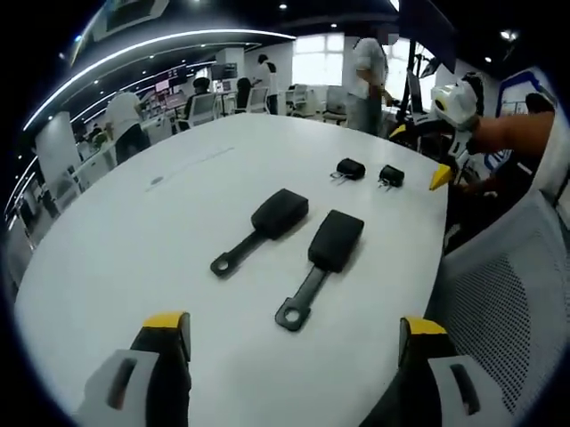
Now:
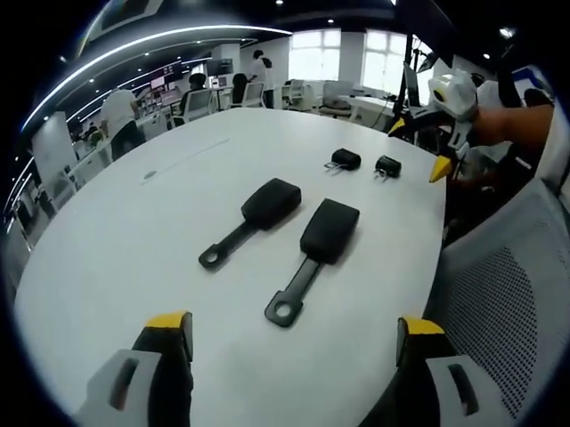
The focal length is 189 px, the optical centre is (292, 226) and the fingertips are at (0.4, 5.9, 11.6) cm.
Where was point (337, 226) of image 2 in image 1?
[343, 236]
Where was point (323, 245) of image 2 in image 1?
[330, 254]
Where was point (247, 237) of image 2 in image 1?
[256, 246]
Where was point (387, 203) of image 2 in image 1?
[390, 212]
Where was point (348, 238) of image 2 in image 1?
[353, 247]
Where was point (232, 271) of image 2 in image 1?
[242, 279]
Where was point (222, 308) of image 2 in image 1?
[232, 313]
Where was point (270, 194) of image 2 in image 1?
[278, 205]
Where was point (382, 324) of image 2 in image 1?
[385, 330]
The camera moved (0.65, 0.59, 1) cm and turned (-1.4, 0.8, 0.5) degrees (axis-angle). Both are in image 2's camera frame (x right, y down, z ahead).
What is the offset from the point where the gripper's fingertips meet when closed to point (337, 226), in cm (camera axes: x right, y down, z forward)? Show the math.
In image 1: (343, 236)
Lens distortion: small
Corrected for the turn = (343, 236) rotated by (1.4, -0.8, -0.5) degrees = (340, 231)
Shift in y = 231 - 226 = 5 px, too small to triangulate
Estimated depth: about 20.3 cm
Right of the camera: about 5.0 cm
Down from the camera: about 0.0 cm
Offset = (right, down, depth) - fingertips = (5.0, 0.0, 20.3) - (0.4, 5.9, 11.6) = (4.6, -5.9, 8.7) cm
Is that point where the fingertips would close? no
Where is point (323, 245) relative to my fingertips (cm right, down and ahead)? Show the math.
In image 1: (330, 254)
Lens distortion: small
Corrected for the turn = (330, 254) rotated by (1.4, -0.8, -0.5) degrees = (327, 249)
Shift in x = 327 - 323 = 4 px, too small to triangulate
Estimated depth: about 19.2 cm
Right of the camera: about 3.3 cm
Down from the camera: about 1.9 cm
Offset = (right, down, depth) - fingertips = (3.3, 1.9, 19.2) - (0.4, 5.9, 11.6) = (2.9, -4.0, 7.6) cm
Is that point where the fingertips would close? no
